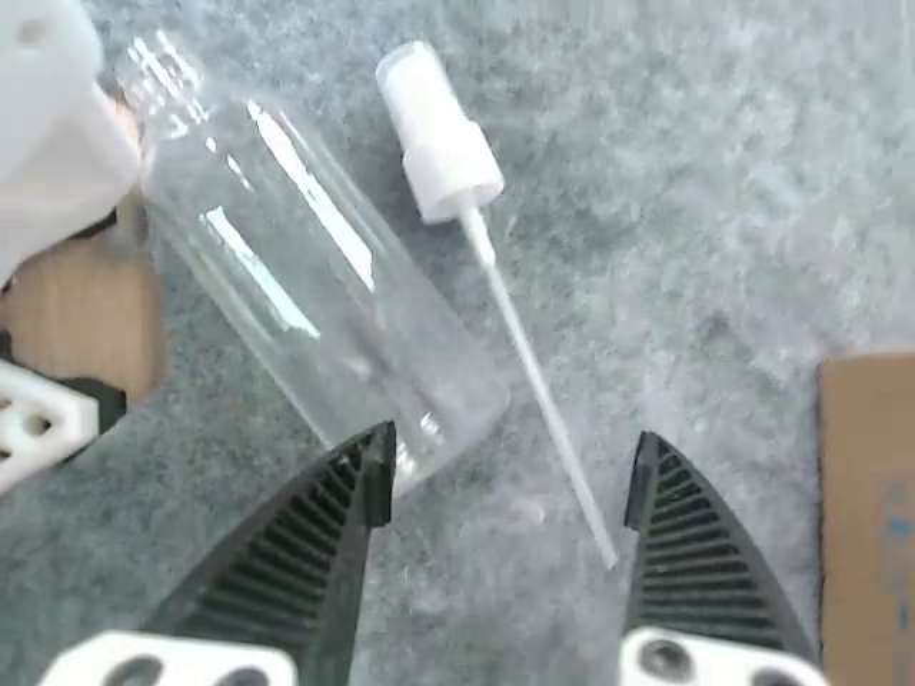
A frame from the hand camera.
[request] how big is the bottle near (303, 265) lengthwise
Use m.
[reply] I make the bottle near (303, 265) about 0.142 m.
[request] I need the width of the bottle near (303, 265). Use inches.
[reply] About 1.9 in.
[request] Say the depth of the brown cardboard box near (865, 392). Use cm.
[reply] Around 19.1 cm.
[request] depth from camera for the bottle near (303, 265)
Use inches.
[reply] Looks like 6.9 in.
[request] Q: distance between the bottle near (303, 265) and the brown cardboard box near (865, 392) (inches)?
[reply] Just about 6.5 in.
